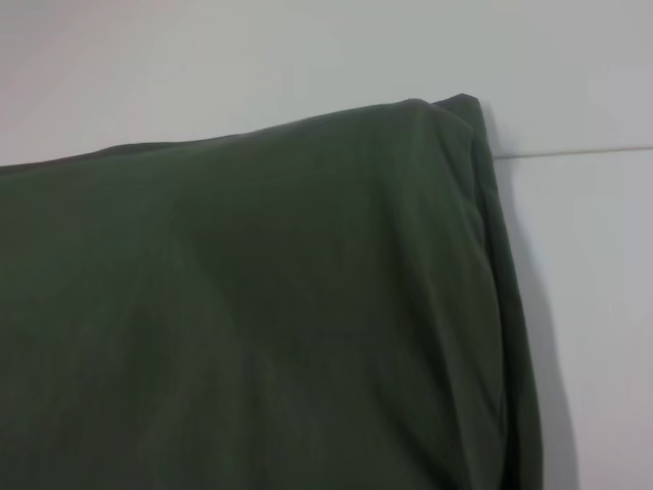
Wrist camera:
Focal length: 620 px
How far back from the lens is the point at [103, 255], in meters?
It's roughly 0.272 m from the lens.
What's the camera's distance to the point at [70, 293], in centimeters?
Around 26.2 cm.
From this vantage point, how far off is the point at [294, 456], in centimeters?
It's roughly 20.4 cm from the lens.
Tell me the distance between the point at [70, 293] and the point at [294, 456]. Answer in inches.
About 4.9 in apart.
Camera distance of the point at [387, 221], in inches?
9.8 in, roughly.
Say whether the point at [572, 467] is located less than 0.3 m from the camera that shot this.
Yep.
